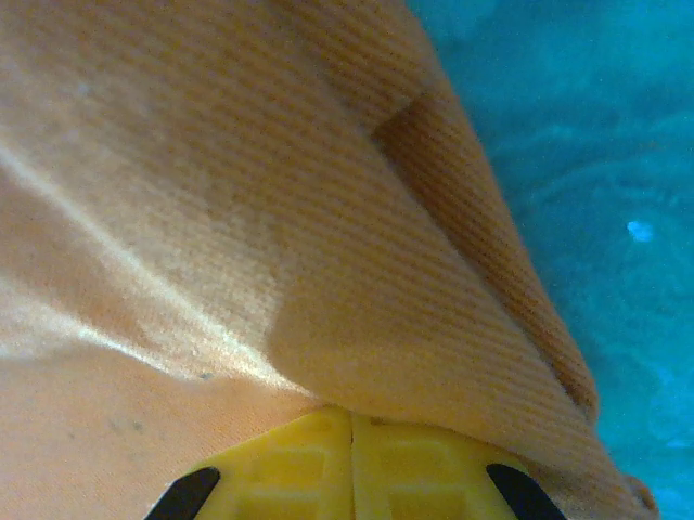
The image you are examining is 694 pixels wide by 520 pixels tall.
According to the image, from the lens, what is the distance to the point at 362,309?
2.59 inches

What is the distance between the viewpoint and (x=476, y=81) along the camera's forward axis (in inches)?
2.37

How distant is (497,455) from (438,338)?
0.069ft

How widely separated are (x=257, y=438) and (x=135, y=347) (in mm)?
38

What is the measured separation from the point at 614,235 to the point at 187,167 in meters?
0.066

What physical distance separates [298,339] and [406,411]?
0.076 ft

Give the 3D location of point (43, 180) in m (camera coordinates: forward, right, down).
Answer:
(0.071, -0.051, -0.014)

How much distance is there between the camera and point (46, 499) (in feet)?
0.424

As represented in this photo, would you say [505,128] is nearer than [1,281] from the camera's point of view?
Yes

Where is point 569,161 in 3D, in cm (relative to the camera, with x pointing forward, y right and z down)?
(6.2, 3.3, -1.5)

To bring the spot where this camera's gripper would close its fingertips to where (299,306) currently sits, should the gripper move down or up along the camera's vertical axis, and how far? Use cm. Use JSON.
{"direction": "up", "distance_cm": 2.8}

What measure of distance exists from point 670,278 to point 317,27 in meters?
0.067

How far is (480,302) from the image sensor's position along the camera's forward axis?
0.214 feet

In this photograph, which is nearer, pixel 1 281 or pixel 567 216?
pixel 567 216

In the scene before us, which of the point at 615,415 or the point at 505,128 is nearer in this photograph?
the point at 505,128

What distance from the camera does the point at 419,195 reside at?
0.066m

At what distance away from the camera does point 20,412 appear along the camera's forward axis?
11.6 centimetres

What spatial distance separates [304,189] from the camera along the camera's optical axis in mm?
61

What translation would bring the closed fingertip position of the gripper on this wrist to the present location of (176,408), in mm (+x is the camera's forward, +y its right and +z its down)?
(10, -43, 1)

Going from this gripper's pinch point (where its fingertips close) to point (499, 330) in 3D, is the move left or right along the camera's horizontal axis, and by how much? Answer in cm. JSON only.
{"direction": "right", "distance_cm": 2.3}

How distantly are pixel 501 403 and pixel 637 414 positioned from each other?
3.6 cm

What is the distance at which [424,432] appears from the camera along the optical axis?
0.074 metres

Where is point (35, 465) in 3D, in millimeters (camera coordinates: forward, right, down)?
(124, -93, 61)

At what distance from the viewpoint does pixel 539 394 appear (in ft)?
0.223

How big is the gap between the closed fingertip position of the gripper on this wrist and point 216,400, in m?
0.032
